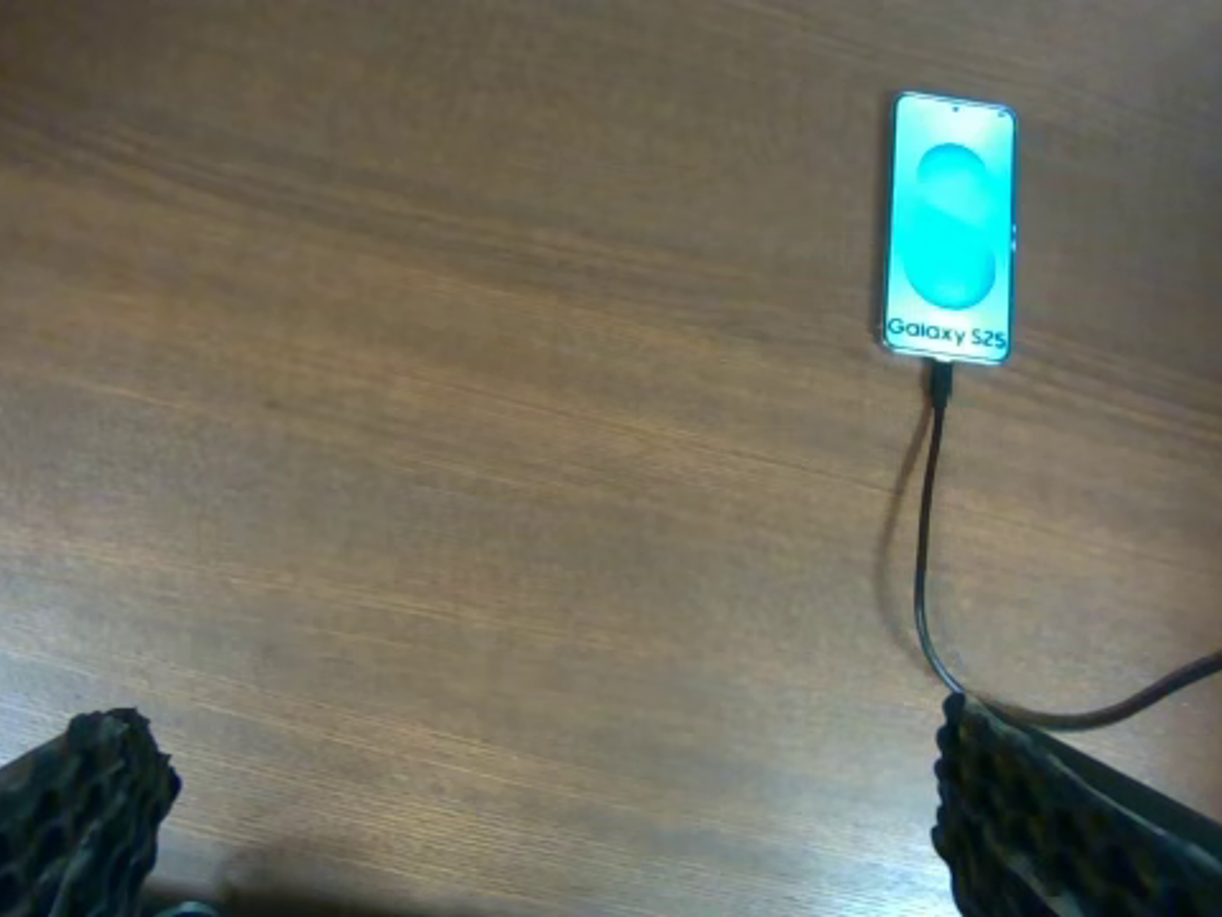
Planning a pinch grasp: is the phone at (950,255) narrower than the 200 millimeters finger gap?
Yes
Depth reading at the phone at (950,255)? Answer in a sentence.
The phone at (950,255) sits about 438 millimeters away.
